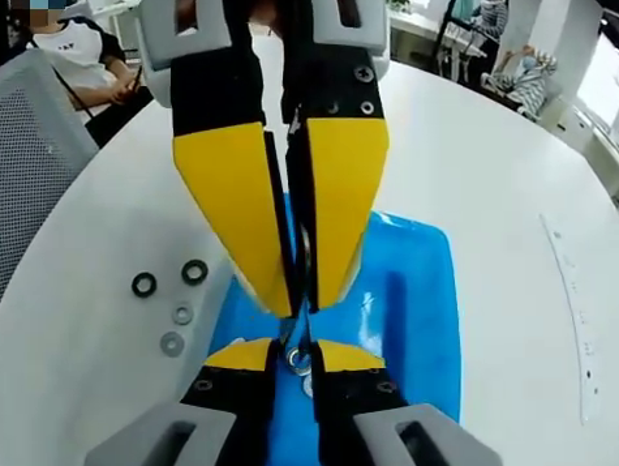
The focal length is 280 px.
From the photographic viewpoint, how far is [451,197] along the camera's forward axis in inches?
10.73

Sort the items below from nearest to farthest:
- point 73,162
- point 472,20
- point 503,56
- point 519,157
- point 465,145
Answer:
point 73,162
point 465,145
point 519,157
point 472,20
point 503,56

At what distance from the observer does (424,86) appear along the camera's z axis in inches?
19.00

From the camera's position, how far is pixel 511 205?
289 mm

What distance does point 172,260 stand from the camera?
0.181 m

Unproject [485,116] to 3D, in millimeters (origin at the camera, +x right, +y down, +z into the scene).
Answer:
(382, -241, 465)

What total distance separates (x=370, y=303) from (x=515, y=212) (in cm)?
25.5

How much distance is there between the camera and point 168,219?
0.201 m

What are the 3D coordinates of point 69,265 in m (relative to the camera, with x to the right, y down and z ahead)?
(-0.190, 0.030, 0.156)

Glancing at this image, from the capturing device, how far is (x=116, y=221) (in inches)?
7.46

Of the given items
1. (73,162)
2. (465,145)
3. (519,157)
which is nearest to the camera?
(73,162)

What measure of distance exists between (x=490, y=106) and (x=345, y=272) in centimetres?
71.3

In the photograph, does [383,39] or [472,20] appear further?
[472,20]

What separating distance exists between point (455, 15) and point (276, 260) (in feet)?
6.176

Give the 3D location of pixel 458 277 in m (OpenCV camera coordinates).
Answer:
(0.128, 0.040, 0.212)

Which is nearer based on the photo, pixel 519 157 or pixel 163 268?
pixel 163 268

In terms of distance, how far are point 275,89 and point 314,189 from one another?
1.181 feet

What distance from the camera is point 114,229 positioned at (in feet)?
0.606

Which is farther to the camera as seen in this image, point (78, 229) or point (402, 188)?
point (402, 188)

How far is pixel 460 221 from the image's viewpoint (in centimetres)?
25.3

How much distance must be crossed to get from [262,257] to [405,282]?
6.14 inches

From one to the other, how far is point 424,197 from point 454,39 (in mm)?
1922

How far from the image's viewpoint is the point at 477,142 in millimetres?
371
